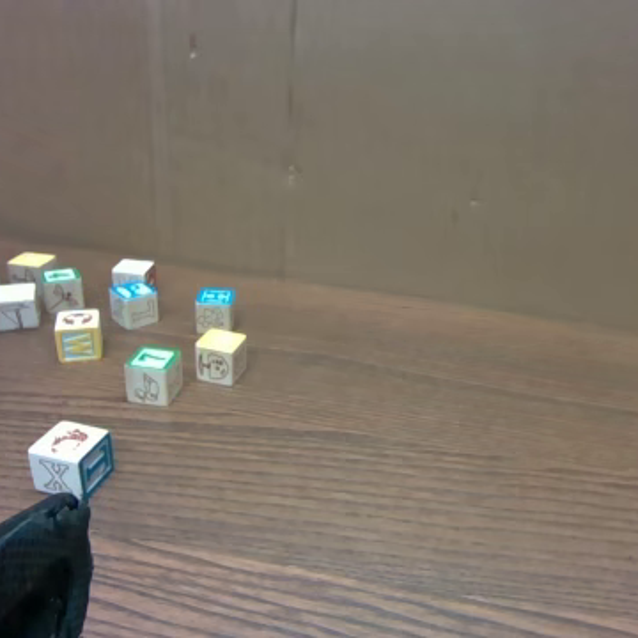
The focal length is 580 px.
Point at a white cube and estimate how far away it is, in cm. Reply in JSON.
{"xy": [15, 295], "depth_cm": 47.1}
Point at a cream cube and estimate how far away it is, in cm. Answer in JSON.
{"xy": [132, 295], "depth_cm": 49.7}
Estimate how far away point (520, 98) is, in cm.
55.0
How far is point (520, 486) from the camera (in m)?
0.382
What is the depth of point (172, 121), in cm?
59.1
